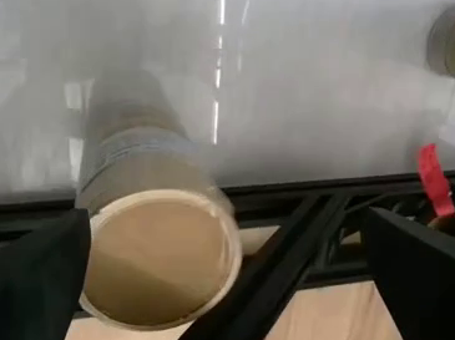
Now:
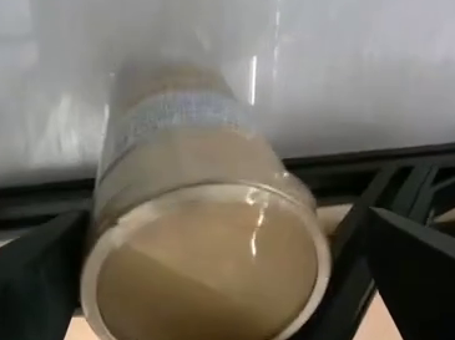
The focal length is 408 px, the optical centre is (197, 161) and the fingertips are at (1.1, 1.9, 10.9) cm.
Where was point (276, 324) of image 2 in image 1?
[203, 296]
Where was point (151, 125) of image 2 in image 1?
[122, 150]
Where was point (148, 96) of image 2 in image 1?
[120, 129]
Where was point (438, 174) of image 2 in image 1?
[350, 201]
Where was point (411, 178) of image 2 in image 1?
[330, 204]
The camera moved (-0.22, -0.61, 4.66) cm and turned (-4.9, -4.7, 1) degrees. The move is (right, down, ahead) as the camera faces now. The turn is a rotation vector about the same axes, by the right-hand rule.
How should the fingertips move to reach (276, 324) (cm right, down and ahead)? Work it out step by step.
In image 1: (203, 296)
Lens distortion: small
Without the rotation = (203, 296) rotated by (4.9, 4.7, -1) degrees = (238, 258)
Shift in y = 258 - 324 = -66 px
Pixels from centre = 258 - 161 = 97 px
Depth = (focal length * move down - pixels from centre * move ahead) / shift = (408 * (-0.61) - 97 * 4.66) / (-66) = (-248.88 - 452.02) / (-66) = -700.9 / (-66) = 10.6 cm
Right of the camera = (x - centre x) * depth / focal length = (276 - 197) * 10.6 / 408 = 2.1 cm
Down from the camera = (y - centre y) * depth / focal length = (324 - 161) * 10.6 / 408 = 4.2 cm
Offset = (right, down, depth) - fingertips = (2.1, 4.2, 10.6) - (1.1, 1.9, 10.9) = (1.0, 2.3, -0.3) cm
Between the fingers? no
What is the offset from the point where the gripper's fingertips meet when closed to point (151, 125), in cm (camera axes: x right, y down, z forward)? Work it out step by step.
In image 1: (122, 150)
Lens distortion: small
Without the rotation = (122, 150) rotated by (4.9, 4.7, -1) degrees = (155, 116)
Shift in y = 116 - 125 = -9 px, too small to triangulate
Estimated depth ~ 11.6 cm
Right of the camera = (x - centre x) * depth / focal length = (151 - 197) * 11.6 / 408 = -1.3 cm
Down from the camera = (y - centre y) * depth / focal length = (125 - 161) * 11.6 / 408 = -1.0 cm
Offset = (right, down, depth) - fingertips = (-1.3, -1.0, 11.6) - (1.1, 1.9, 10.9) = (-2.4, -2.9, 0.7) cm
Between the fingers? no
